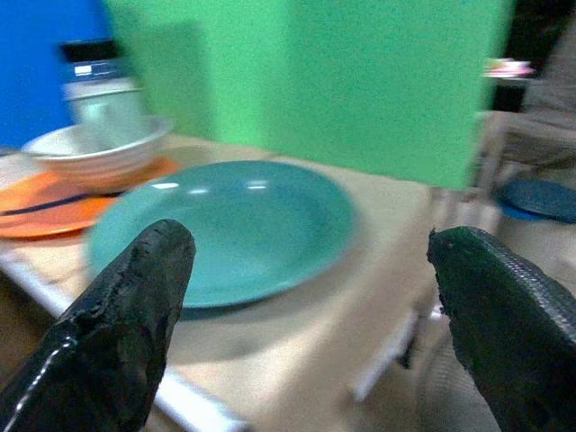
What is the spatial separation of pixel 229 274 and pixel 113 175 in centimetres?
20.2

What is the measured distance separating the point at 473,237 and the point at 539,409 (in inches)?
1.42

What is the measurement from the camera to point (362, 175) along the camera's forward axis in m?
0.446

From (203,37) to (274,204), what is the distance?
0.984 feet

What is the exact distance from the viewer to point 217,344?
9.04 inches

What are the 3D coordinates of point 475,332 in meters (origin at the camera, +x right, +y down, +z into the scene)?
(0.041, 0.026, 0.079)

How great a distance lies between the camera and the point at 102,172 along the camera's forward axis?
1.261 feet

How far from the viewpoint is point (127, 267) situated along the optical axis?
0.236 feet

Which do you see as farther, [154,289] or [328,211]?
[328,211]

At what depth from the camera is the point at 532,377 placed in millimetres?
63

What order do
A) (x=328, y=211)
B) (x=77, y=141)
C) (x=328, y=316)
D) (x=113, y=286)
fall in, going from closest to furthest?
(x=113, y=286)
(x=328, y=316)
(x=328, y=211)
(x=77, y=141)

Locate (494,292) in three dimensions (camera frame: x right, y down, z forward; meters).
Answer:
(0.041, 0.016, 0.073)

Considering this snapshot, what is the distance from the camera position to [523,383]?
0.213 ft

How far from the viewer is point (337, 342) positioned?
0.254 metres

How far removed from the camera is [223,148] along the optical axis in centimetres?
54.9

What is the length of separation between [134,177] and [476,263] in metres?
0.405

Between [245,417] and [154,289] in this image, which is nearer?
[154,289]

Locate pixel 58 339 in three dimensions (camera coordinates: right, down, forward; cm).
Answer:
(-3.6, 2.0, 5.8)

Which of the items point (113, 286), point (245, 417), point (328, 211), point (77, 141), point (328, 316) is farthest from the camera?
point (77, 141)

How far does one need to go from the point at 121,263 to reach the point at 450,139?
372 mm

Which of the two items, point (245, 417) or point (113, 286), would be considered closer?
point (113, 286)

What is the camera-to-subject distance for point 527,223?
987 mm

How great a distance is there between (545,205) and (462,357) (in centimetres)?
110.6
